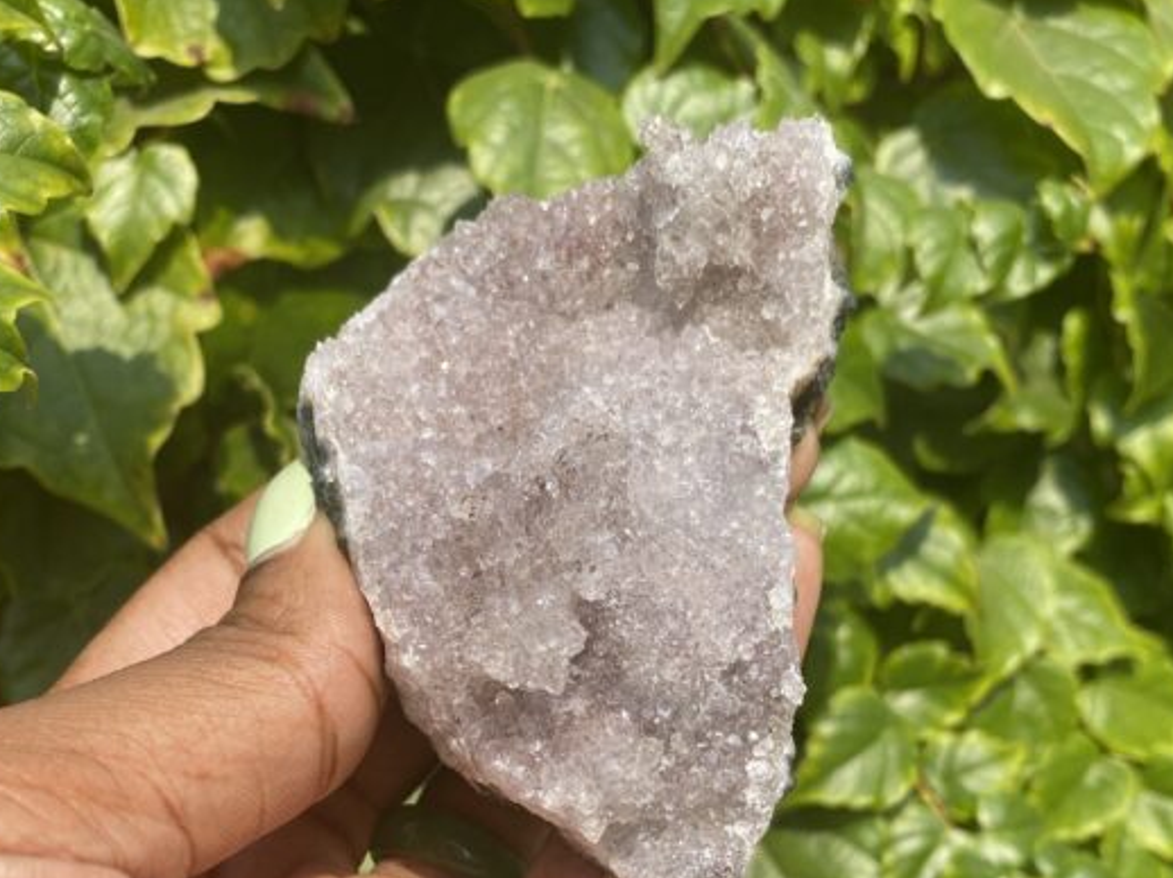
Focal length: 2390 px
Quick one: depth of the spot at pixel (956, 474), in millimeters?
557 millimeters.
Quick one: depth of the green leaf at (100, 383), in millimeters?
437 millimeters.
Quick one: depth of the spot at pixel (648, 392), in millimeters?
403 millimeters.
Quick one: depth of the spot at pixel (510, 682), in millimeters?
395 millimeters.
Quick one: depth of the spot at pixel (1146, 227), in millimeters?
511 millimeters.
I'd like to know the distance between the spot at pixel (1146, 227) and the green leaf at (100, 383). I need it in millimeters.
225 millimeters.
